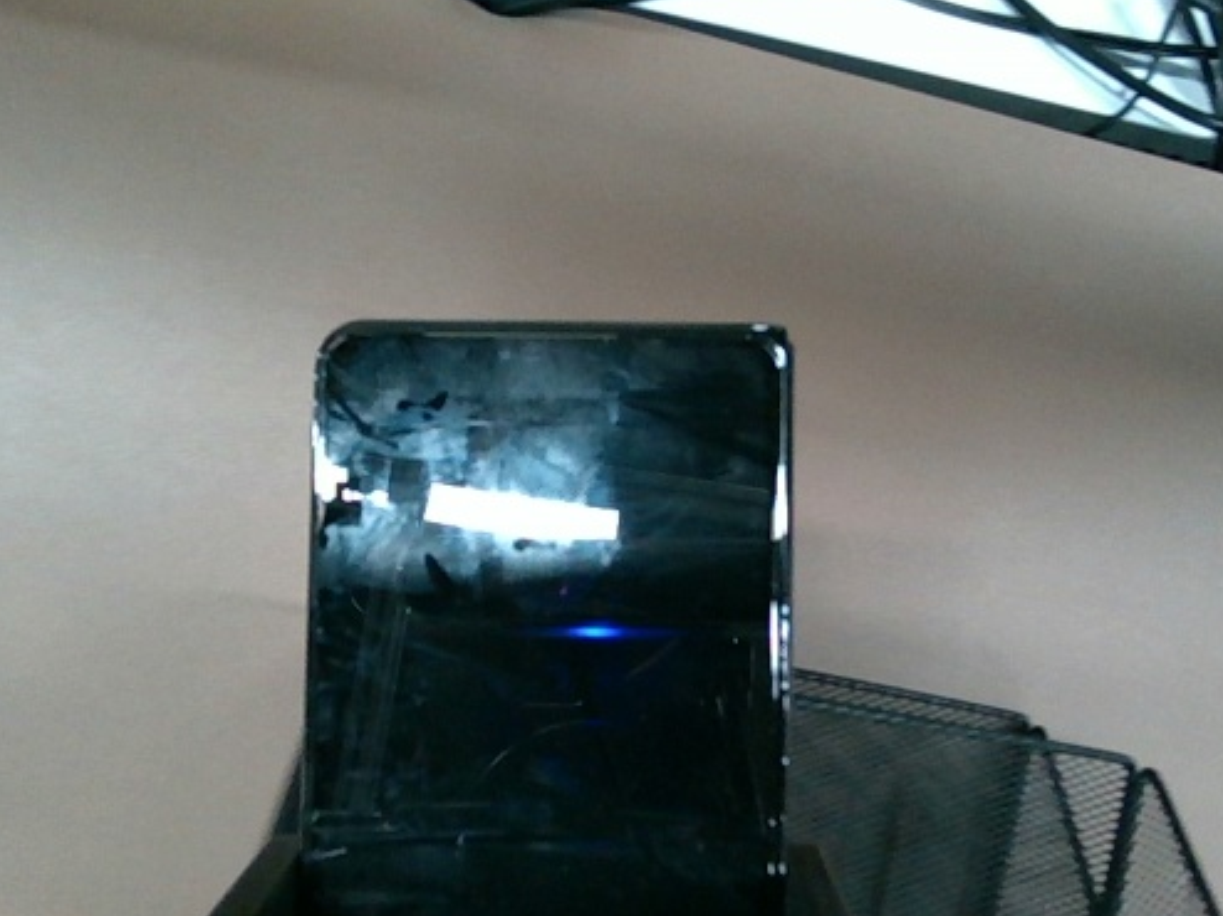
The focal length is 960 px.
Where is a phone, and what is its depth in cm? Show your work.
Position in the image: (550, 652)
Edge pixels: (310, 665), (788, 677)
Size in the image = √((788 - 310)² + (677 - 665)²) = 478 px
True size ≈ 7.3 cm
Depth = focal length · true size / size in the image = 960 · 7.3 / 478 = 14.7 cm
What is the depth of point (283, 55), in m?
0.326
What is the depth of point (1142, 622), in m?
0.369
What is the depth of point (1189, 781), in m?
0.373
